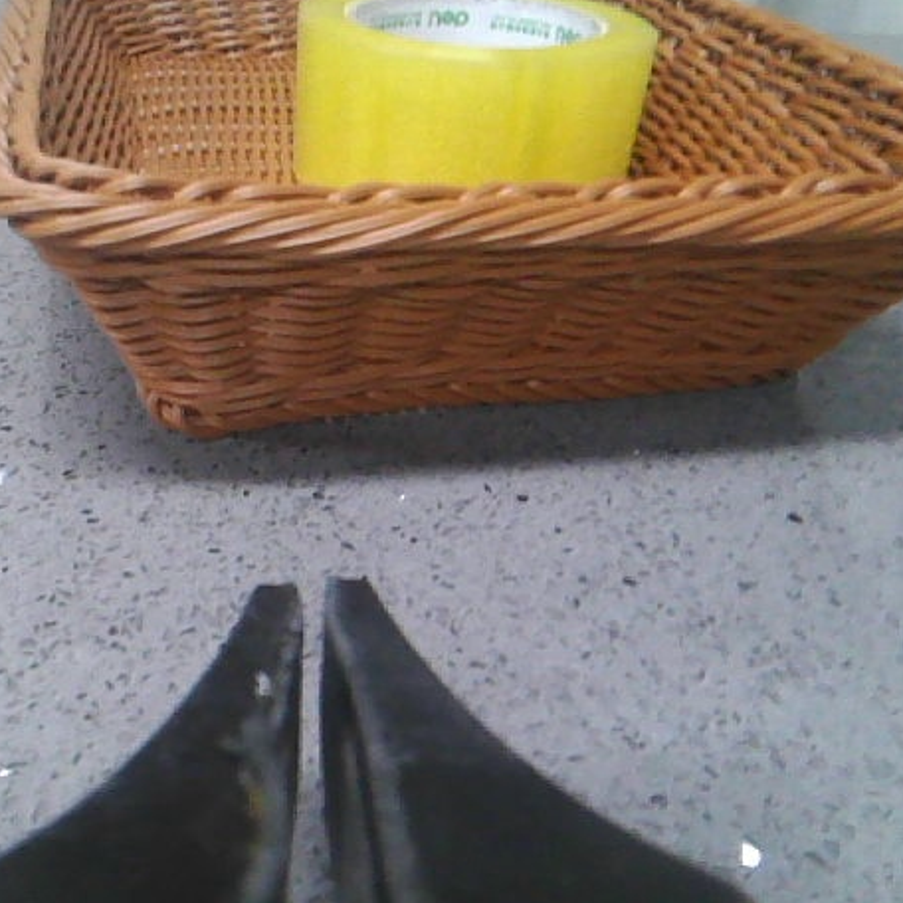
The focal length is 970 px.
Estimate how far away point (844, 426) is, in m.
0.250
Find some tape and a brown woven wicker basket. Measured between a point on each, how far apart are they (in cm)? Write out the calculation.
Tape: at (424, 86), depth ≈ 27.4 cm
Brown woven wicker basket: at (258, 298), depth ≈ 19.2 cm
Gap in the image plane ≈ 8.1 cm
Depth gap = 27.4 - 19.2 = 8.2 cm
Straight-line distance = √(gap in the image plane² + depth gap²) = √(8.1² + 8.2²) = 11.5 cm
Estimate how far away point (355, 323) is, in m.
0.203
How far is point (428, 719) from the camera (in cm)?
8.0
